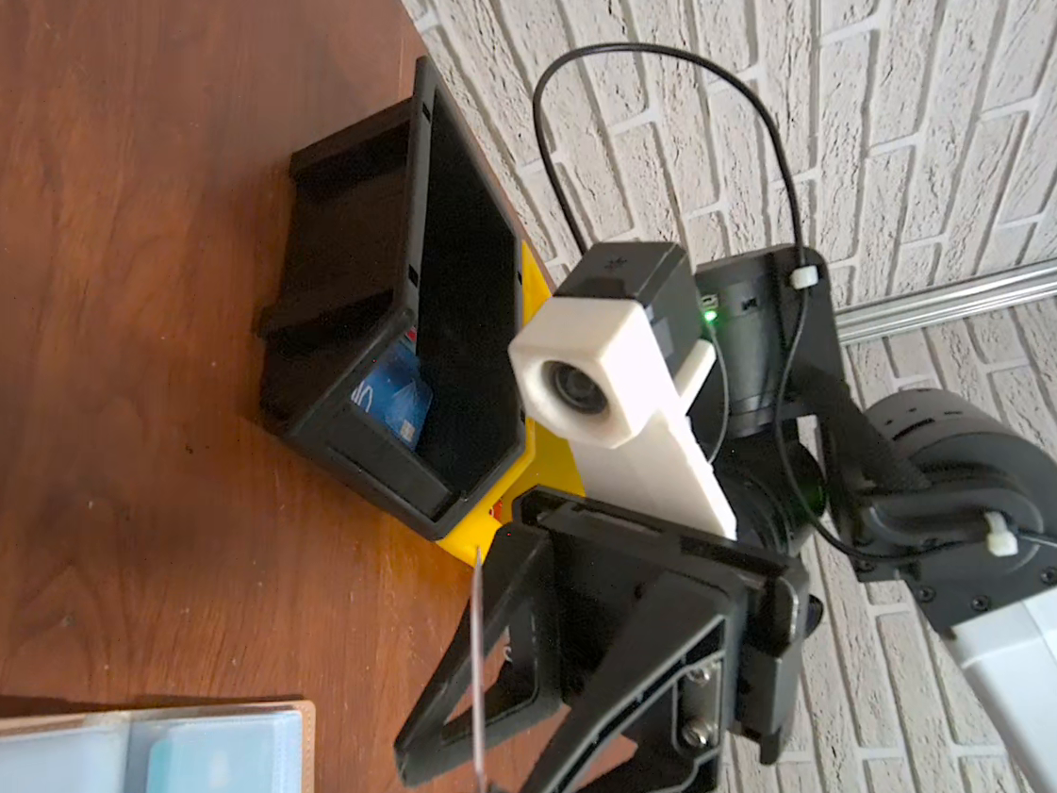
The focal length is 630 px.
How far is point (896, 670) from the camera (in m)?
0.750
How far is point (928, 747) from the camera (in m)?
0.712
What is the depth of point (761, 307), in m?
0.279
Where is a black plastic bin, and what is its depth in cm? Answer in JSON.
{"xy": [402, 242], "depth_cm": 25.3}
